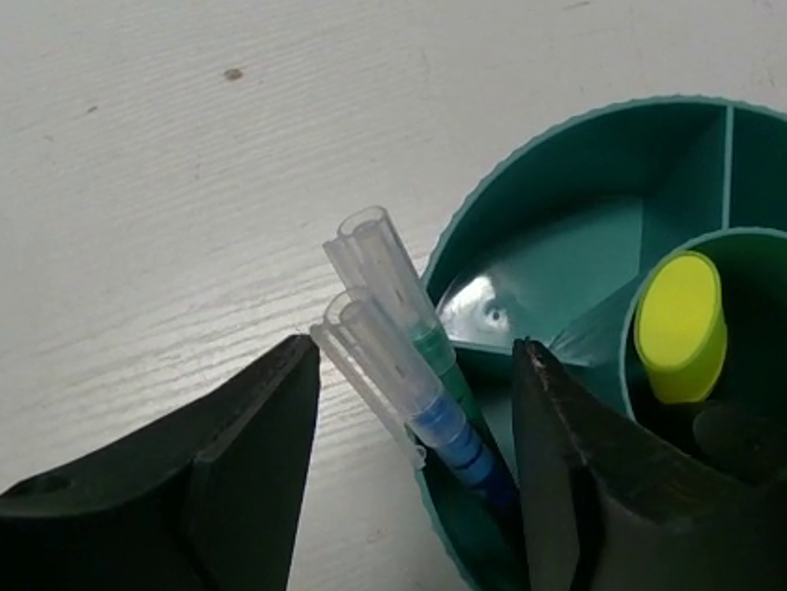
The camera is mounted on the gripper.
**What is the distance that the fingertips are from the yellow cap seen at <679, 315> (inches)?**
2.1 inches.

